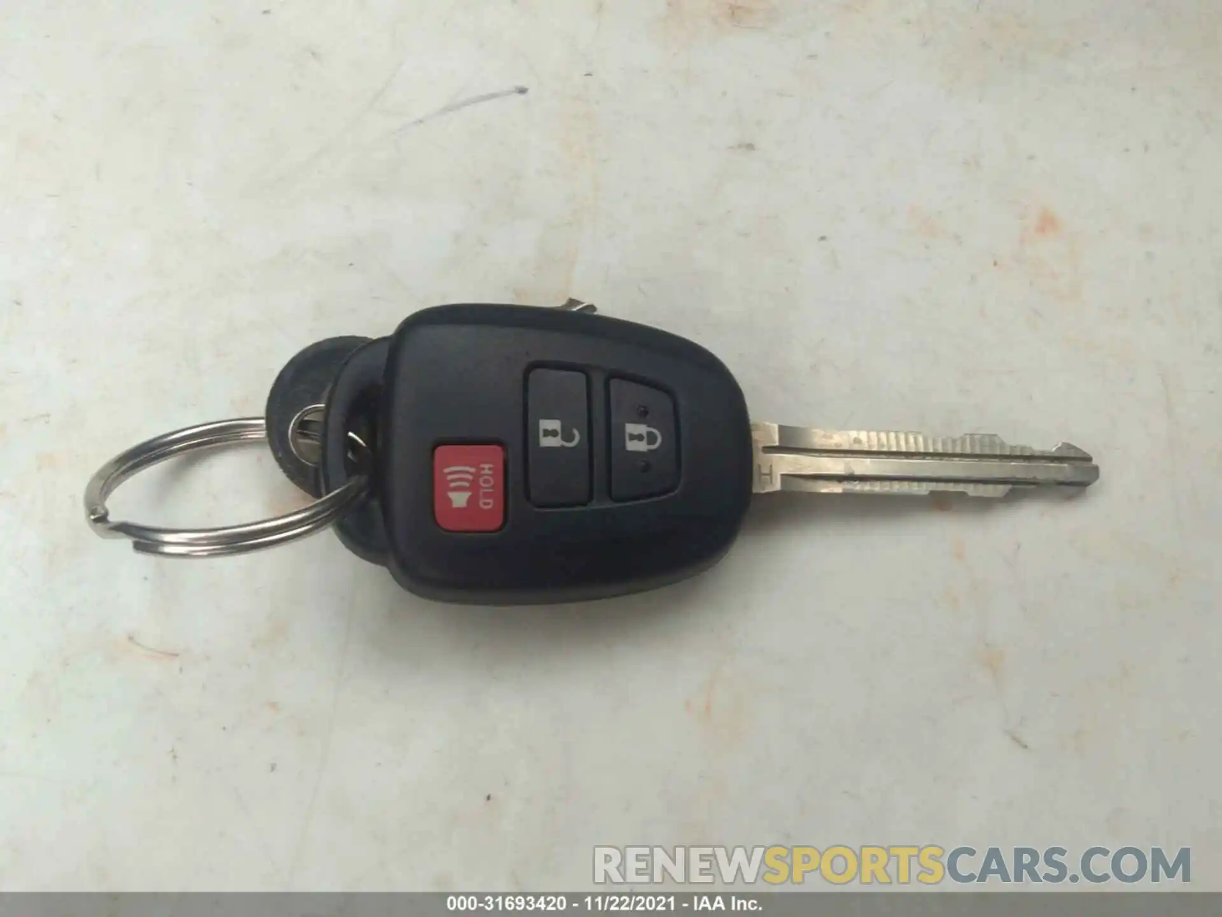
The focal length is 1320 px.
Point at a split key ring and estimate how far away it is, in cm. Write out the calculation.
Position in the image: (221, 535)
Opposite edges: (84, 493), (363, 498)
Span in the image = √((363 − 84)² + (498 − 493)²) = 279 px
Actual span ≈ 3.3 cm
Depth = focal length × actual span ÷ span in the image = 1320 × 3.3 ÷ 279 = 15.6 cm
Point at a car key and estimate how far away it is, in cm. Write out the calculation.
Position in the image: (596, 458)
Opposite edges: (321, 451), (1096, 470)
Span in the image = √((1096 − 321)² + (470 − 451)²) = 775 px
Actual span ≈ 9.4 cm
Depth = focal length × actual span ÷ span in the image = 1320 × 9.4 ÷ 775 = 16.0 cm
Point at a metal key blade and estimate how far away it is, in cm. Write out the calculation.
Position in the image: (905, 462)
Opposite edges: (754, 458), (1096, 470)
Span in the image = √((1096 − 754)² + (470 − 458)²) = 342 px
Actual span ≈ 4.6 cm
Depth = focal length × actual span ÷ span in the image = 1320 × 4.6 ÷ 342 = 17.8 cm
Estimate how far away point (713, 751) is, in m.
0.176
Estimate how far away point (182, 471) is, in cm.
17.6
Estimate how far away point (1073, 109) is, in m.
0.199
